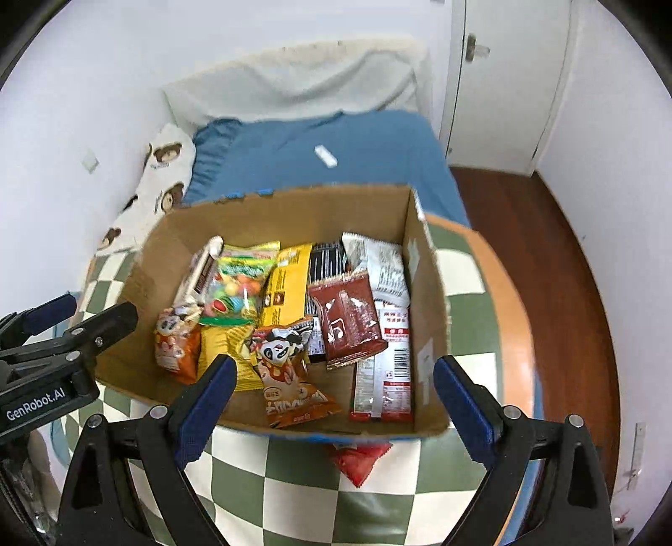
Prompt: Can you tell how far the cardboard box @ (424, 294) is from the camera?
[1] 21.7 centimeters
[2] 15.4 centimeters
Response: 1

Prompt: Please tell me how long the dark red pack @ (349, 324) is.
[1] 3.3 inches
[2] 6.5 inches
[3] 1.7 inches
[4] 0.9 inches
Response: 1

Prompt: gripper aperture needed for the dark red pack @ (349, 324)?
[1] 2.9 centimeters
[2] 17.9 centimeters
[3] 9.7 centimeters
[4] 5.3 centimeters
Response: 4

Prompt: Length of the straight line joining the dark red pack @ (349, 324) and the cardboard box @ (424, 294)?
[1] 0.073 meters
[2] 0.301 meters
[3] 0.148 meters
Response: 1

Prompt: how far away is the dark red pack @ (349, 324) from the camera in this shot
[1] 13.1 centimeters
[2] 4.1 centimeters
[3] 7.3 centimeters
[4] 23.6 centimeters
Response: 4

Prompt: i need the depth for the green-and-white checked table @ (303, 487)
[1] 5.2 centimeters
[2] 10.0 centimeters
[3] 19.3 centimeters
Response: 3

